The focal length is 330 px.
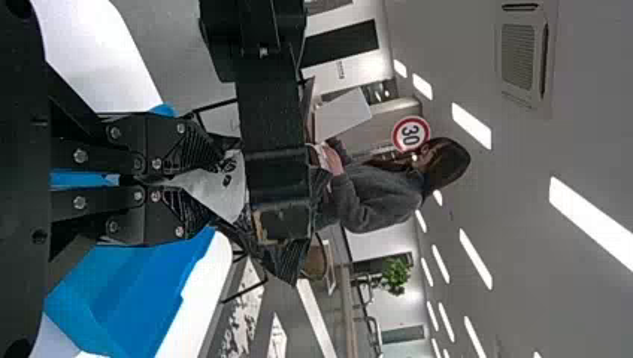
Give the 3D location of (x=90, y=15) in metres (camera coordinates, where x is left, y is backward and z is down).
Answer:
(0.366, -0.509, -0.257)

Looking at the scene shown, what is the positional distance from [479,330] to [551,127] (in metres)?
4.732

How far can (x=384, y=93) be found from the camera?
8259 mm

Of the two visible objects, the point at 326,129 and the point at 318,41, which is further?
the point at 318,41

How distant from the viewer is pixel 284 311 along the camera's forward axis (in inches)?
134.12

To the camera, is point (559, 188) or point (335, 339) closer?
point (559, 188)

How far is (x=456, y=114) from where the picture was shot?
4.781 m

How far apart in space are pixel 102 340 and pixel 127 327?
0.062 meters

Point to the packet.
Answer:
(224, 191)

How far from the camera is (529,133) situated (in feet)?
10.180

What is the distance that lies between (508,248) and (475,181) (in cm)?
105.7

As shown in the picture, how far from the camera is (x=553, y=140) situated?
9.049 ft

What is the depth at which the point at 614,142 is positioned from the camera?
2108 mm

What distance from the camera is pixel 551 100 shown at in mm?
2649

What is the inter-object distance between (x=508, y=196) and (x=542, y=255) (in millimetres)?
767

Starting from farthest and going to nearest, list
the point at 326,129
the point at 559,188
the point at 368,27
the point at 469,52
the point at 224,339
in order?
the point at 368,27 → the point at 469,52 → the point at 559,188 → the point at 224,339 → the point at 326,129

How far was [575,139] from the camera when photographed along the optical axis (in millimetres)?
2473

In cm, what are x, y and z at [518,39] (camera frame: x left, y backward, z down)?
(-173.6, -282.9, -121.8)
